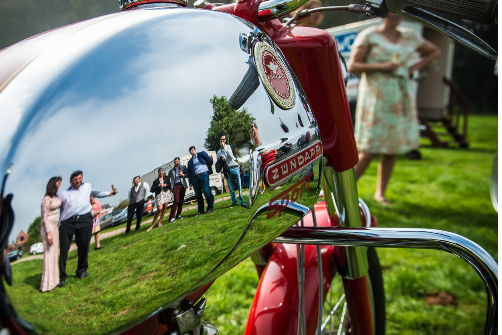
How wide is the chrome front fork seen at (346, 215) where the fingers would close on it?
5.2 cm

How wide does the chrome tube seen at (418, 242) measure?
2.2 cm

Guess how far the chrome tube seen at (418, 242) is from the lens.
59.3 cm

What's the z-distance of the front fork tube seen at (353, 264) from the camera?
82.2 cm

